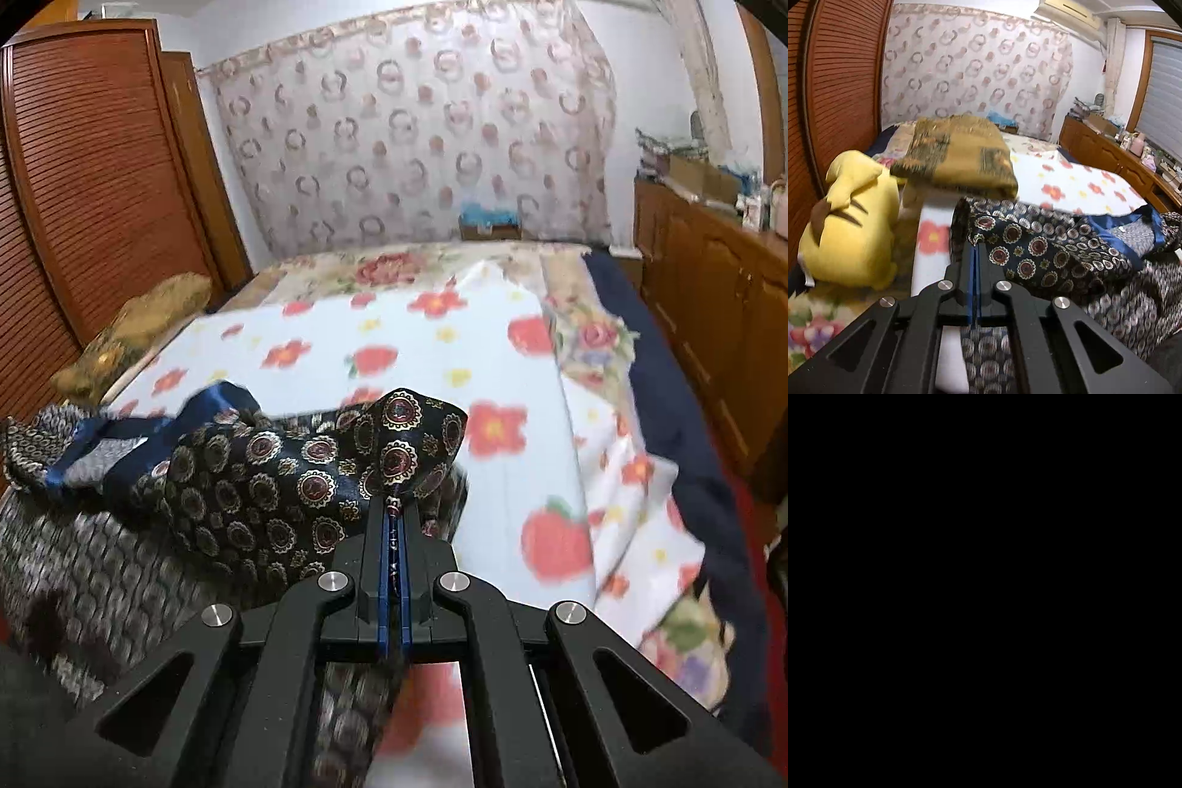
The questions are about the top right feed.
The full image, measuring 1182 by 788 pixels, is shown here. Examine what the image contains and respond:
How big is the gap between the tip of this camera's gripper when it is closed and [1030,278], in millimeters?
59

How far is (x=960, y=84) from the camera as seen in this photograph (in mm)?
1826

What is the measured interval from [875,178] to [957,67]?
1879 millimetres

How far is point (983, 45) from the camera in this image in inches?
61.83

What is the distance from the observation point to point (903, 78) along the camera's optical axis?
5.377 ft

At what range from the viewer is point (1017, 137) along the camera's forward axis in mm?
1542

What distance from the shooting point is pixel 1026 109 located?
2.095 m

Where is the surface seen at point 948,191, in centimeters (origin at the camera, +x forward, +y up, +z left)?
(27.0, 0.8, 5.3)

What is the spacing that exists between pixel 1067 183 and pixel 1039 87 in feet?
6.748

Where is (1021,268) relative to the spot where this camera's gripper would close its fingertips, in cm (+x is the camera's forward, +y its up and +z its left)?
(2.2, -2.1, -3.9)

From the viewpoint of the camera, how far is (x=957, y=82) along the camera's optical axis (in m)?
1.802

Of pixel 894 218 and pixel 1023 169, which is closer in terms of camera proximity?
pixel 1023 169

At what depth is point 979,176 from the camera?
26.5cm

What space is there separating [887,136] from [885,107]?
115.8 cm

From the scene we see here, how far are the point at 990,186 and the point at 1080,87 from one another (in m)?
2.568

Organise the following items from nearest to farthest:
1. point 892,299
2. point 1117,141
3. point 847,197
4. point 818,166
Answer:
point 892,299 → point 847,197 → point 818,166 → point 1117,141

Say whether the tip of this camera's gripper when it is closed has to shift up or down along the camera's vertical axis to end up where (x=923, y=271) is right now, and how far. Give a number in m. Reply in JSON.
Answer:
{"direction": "down", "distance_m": 0.040}

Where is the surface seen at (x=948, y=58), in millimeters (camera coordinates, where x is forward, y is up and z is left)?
(1609, 1518, 369)

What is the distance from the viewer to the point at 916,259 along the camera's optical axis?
0.190 m

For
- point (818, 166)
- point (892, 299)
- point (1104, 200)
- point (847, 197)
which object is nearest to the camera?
point (892, 299)

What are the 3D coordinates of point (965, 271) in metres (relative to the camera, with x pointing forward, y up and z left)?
(0.088, -0.037, 0.009)

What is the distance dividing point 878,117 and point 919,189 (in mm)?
1153

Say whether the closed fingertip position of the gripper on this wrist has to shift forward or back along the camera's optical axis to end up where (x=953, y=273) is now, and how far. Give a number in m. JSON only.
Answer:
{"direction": "back", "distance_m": 0.041}

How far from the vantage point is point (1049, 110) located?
83.55 inches

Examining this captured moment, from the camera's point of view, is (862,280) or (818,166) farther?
(818,166)

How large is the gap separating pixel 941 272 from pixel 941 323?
12.8 centimetres
